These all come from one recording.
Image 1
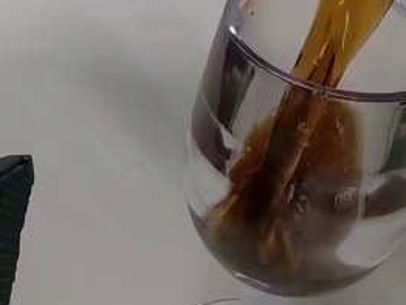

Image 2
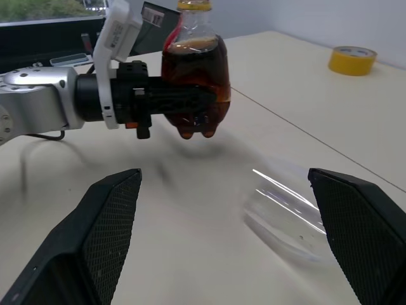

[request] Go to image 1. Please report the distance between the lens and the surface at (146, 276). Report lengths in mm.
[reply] about 296 millimetres
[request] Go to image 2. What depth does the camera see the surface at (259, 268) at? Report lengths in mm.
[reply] about 211 millimetres
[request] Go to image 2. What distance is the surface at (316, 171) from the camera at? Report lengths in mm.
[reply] about 98 millimetres
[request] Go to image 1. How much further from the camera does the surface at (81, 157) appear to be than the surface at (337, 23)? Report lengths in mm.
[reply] about 192 millimetres
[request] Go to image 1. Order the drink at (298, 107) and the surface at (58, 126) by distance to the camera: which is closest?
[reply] the drink at (298, 107)
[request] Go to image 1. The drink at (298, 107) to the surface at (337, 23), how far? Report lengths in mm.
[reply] about 32 millimetres
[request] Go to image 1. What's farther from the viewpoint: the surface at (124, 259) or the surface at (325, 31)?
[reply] the surface at (124, 259)
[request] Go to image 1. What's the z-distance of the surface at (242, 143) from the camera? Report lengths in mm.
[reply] about 151 millimetres
